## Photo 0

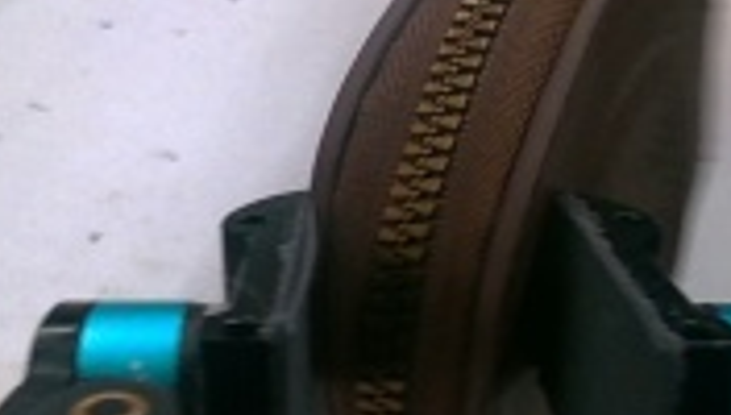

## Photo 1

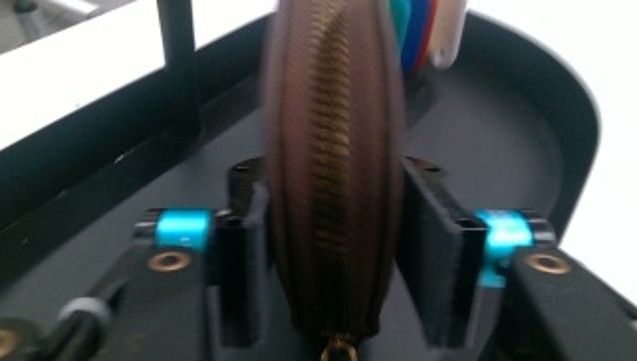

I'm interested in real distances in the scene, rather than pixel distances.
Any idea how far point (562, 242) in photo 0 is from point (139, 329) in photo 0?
About 4.4 cm.
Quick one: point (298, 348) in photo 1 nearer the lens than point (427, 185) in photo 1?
No.
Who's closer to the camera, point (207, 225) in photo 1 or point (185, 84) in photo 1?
Point (207, 225) in photo 1.
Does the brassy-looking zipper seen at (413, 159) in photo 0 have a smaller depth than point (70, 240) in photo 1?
Yes.
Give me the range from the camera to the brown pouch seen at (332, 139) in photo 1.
About 8.7 cm.
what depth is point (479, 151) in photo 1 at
About 20.1 cm.
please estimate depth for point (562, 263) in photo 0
About 9.5 cm.
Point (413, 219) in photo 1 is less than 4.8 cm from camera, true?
No.
